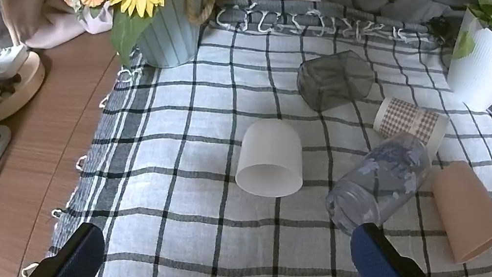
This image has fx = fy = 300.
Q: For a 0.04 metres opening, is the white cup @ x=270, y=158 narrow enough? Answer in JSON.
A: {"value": false}
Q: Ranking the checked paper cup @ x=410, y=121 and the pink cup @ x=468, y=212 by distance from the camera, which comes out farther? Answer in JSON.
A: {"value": "checked paper cup"}
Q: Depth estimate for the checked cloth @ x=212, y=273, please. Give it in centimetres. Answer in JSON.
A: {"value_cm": 27.5}
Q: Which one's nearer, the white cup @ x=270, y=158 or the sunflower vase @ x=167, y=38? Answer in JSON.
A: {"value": "white cup"}
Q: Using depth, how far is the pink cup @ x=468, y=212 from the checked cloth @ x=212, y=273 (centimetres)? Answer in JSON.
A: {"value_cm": 28.0}
